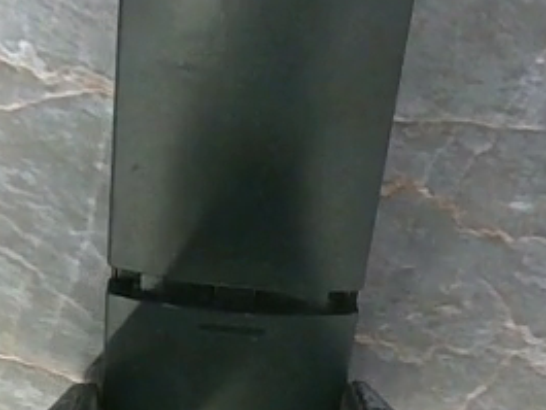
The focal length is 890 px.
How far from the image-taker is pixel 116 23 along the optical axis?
0.418 ft

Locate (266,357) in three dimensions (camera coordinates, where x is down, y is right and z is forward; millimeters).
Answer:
(23, -1, 132)

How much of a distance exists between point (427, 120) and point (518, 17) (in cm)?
1.9

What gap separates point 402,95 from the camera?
0.135 m

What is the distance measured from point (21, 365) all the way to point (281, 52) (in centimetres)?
6.9

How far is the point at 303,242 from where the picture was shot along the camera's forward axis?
128 millimetres

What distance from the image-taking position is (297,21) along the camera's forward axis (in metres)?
0.117

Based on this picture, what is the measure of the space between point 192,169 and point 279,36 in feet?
0.069

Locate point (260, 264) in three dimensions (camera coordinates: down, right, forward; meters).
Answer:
(0.009, -0.002, 0.128)

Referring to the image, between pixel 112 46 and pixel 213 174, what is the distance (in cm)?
2.4

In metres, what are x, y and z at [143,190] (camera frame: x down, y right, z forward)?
(-0.002, -0.018, 0.125)

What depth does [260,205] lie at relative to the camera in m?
0.124

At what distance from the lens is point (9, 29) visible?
12.7 cm

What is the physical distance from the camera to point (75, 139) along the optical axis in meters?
0.133

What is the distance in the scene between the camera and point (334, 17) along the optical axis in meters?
0.118

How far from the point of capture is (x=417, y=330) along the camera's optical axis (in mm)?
148

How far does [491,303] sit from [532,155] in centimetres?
2.5

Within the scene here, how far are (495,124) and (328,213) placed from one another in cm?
3.0
